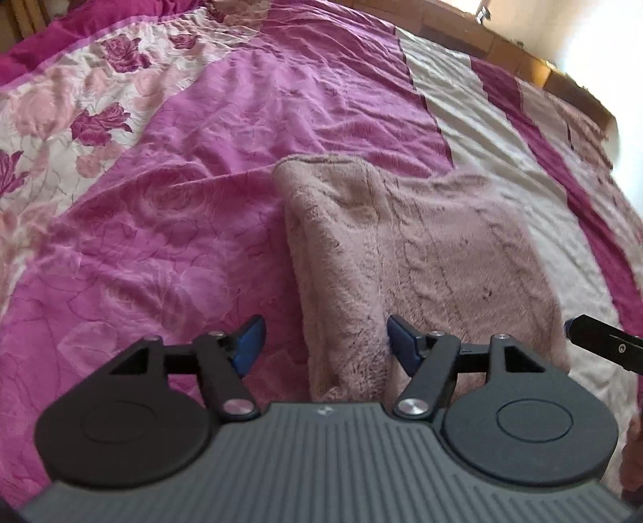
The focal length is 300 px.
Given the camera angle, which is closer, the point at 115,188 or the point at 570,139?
the point at 115,188

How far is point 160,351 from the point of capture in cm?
8.0

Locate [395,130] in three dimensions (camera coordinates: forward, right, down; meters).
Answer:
(0.418, 0.105, -0.176)

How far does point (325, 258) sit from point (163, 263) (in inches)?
4.94

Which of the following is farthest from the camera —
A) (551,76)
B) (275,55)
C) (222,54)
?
(551,76)

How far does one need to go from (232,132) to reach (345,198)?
175 millimetres

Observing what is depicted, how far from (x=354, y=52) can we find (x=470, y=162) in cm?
42.7

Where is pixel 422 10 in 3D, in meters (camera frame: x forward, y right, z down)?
(1.597, 0.710, -1.743)

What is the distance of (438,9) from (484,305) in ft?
7.902

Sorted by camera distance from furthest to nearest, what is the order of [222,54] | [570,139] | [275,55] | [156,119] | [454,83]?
[570,139], [454,83], [275,55], [222,54], [156,119]

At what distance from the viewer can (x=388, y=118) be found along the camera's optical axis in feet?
1.436

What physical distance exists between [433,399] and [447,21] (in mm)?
2525

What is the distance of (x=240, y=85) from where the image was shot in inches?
15.68

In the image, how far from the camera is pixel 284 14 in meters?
0.701

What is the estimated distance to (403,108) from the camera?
48.8 centimetres

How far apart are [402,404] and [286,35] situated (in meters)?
0.836

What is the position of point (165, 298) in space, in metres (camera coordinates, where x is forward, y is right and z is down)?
(0.179, -0.108, 0.034)

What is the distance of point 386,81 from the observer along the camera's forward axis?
0.550 metres

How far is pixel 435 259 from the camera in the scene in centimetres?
20.4

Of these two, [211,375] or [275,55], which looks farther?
[275,55]

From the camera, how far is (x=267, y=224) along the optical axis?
23.6 centimetres

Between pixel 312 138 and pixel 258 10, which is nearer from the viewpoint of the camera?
pixel 312 138

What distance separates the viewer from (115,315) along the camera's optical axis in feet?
0.527
